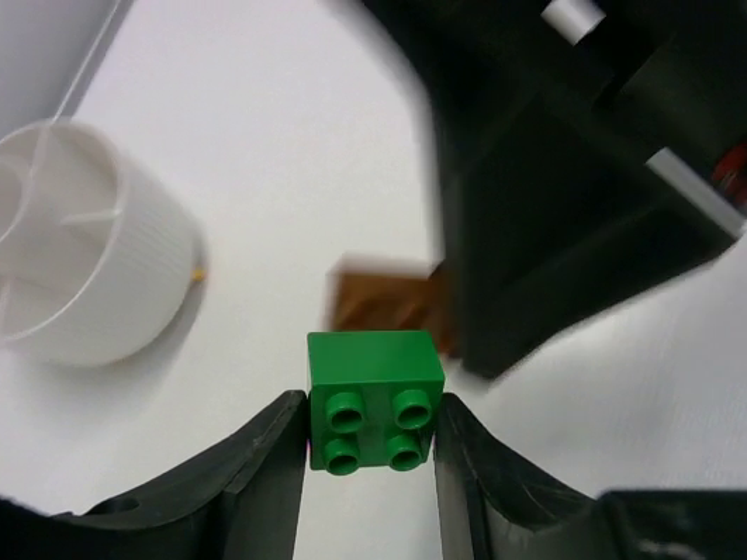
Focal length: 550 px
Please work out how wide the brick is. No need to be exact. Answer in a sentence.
It measures about 3 cm.
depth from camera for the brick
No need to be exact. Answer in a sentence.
That's 13 cm.
